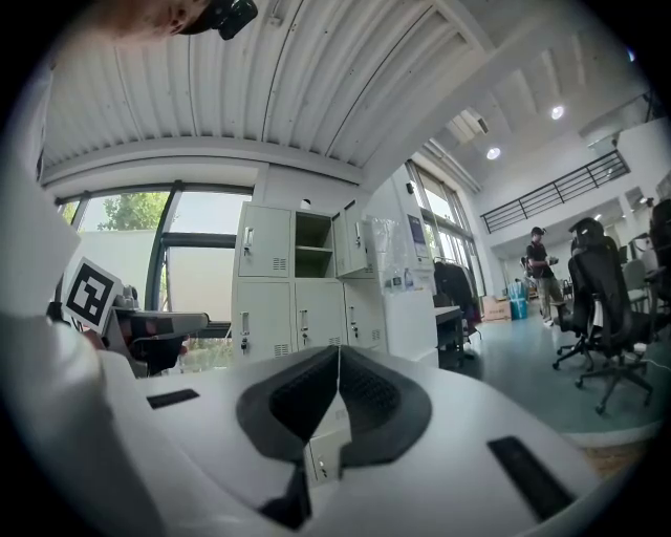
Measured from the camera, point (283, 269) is 82.9cm away.
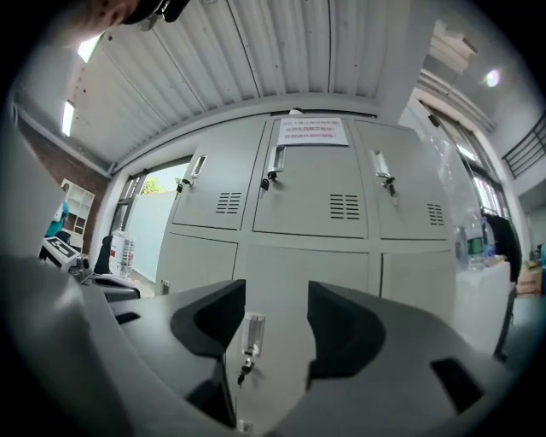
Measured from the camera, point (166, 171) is 181.0cm away.
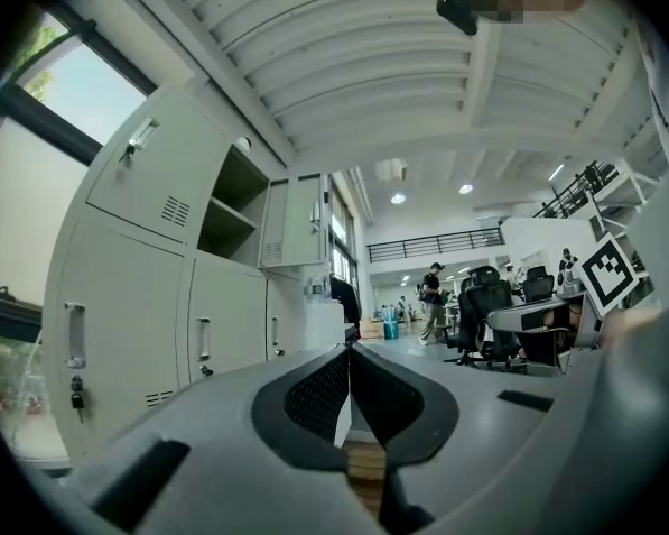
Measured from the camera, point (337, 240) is 407.8cm away.
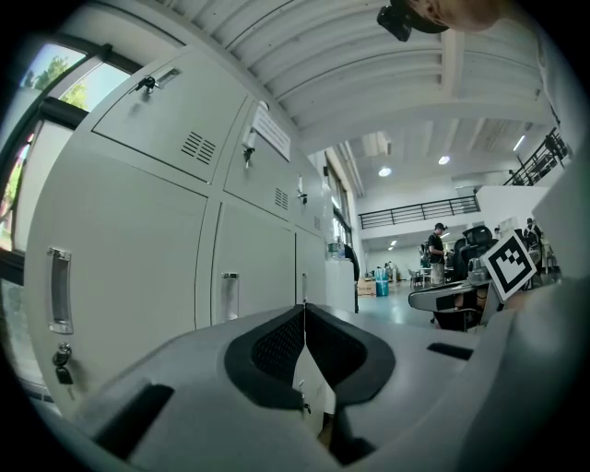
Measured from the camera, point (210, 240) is 24.6cm away.
